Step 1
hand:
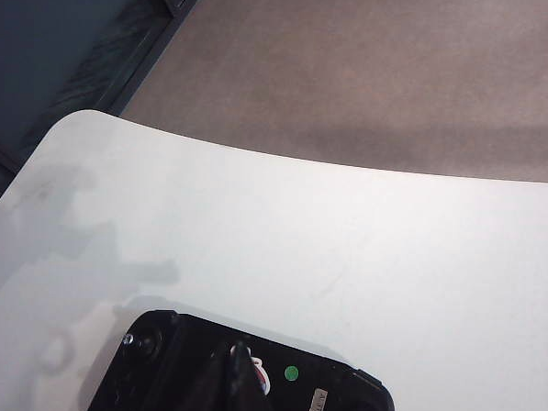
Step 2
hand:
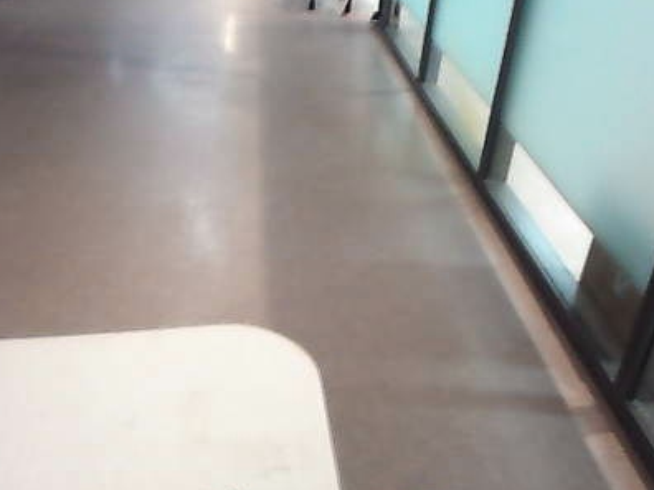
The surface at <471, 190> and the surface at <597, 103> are 764 millimeters apart.
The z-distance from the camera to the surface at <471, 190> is 2406 millimeters.
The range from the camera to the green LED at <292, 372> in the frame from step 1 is 300 millimeters.
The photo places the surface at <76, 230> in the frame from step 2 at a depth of 1936 millimeters.
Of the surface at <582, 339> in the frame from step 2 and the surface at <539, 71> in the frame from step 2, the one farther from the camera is the surface at <539, 71> in the frame from step 2.
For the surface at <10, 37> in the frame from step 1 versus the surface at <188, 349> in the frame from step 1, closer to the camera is the surface at <188, 349> in the frame from step 1.
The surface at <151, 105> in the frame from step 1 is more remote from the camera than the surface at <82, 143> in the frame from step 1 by 1097 millimeters.
